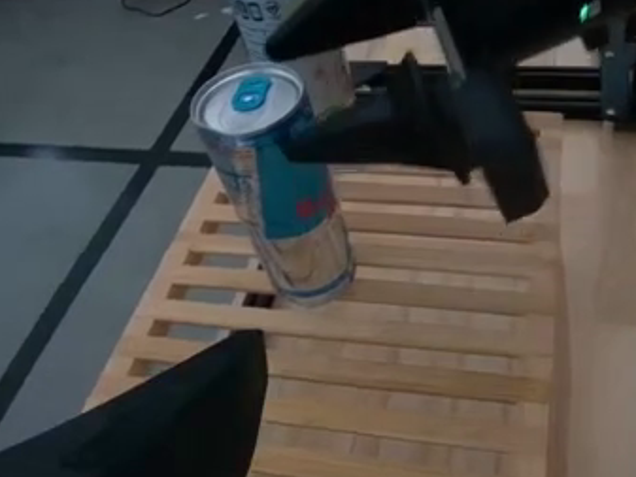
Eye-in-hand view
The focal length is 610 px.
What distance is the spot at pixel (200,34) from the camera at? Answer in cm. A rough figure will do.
Close to 278 centimetres.
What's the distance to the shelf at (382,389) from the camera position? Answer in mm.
It's about 323 millimetres away.
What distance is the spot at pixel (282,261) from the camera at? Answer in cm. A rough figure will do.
Around 33 centimetres.
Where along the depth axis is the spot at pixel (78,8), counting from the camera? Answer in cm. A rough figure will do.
Close to 319 centimetres.
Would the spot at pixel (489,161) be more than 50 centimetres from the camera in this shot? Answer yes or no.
no
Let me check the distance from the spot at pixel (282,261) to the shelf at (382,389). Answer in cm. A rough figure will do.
It comes to 9 centimetres.
